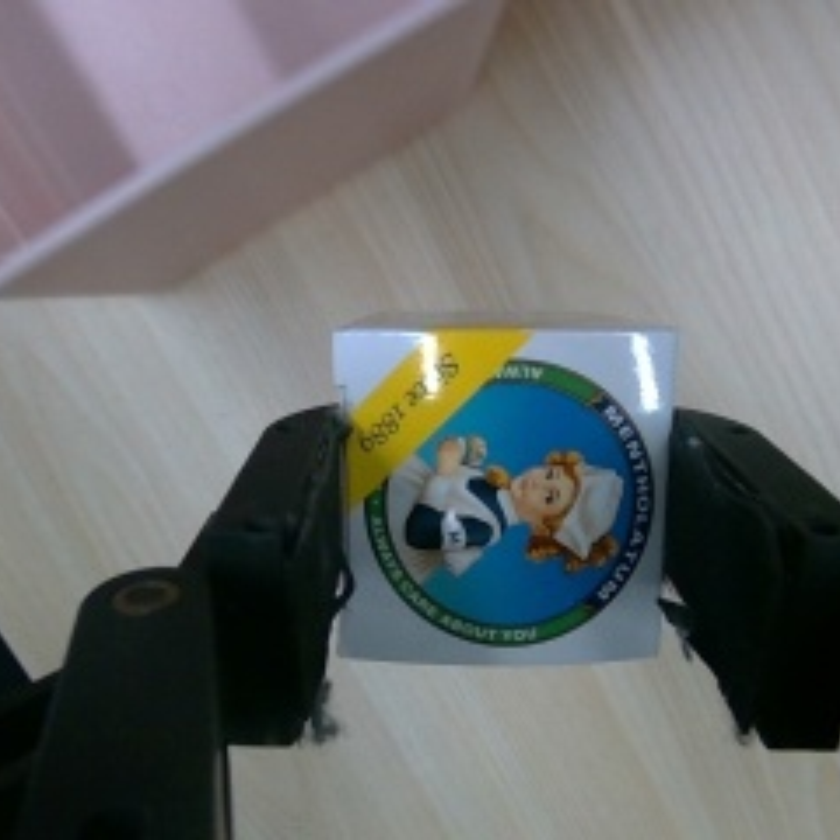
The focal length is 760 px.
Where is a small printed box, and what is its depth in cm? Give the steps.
Location: (505, 449)
Endpoints: (504, 323), (504, 663)
Apparent size = 663 − 323 = 340 px
Real size ≈ 4.6 cm
Distance = focal length × real size ÷ apparent size = 760 × 4.6 ÷ 340 = 10.3 cm
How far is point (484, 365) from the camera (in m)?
0.095
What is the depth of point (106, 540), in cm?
27.6
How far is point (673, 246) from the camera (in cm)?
26.5
